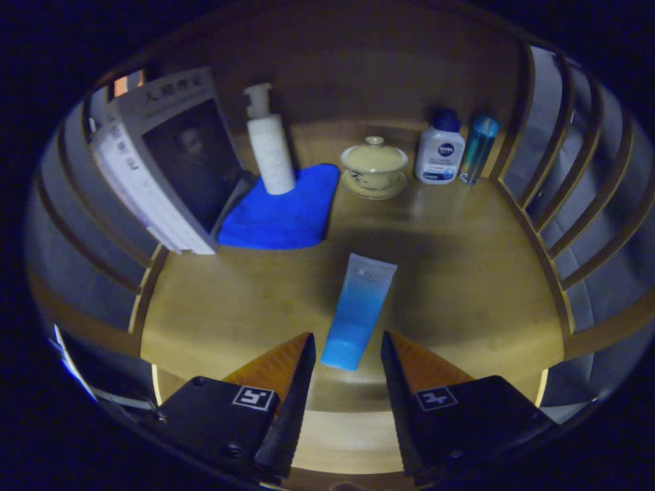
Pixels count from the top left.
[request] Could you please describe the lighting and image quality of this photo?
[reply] The photo is rather dim and slightly soft, with strong fisheye distortion and dark corners.
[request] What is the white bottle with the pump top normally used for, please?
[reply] It is normally used to dispense a liquid or foam, such as soap or lotion, by pressing the pump.
[request] Are the camera and the countertop @ <456, 273> separated by more than 380 millimeters?
[reply] no
[request] How far away from the viewer does the lidded cup @ <374, 164> sit?
[reply] 230 millimeters
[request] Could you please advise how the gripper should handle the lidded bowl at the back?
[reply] Grip it gently and keep it upright, as the lid looks loose and could slip off.
